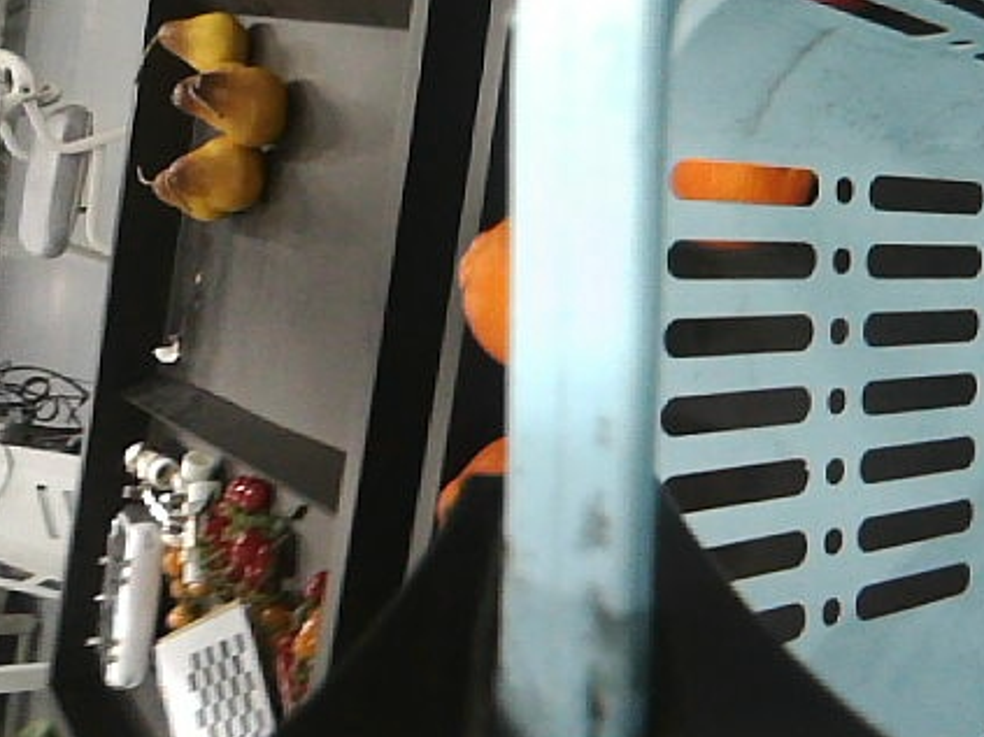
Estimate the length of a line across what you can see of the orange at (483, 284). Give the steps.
True size ≈ 6.5 cm
Edge pixels: (483, 231), (483, 349)
Apparent size = 349 - 231 = 118 px
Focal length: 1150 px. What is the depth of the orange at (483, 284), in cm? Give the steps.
Distance = focal length · true size / apparent size = 1150 · 6.5 / 118 = 63.3 cm
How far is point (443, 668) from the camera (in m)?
0.085
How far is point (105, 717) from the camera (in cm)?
125.5
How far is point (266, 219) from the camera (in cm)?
112.9
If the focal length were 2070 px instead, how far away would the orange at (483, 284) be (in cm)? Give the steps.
Distance = focal length · true size / apparent size = 2070 · 6.5 / 118 = 114.0 cm
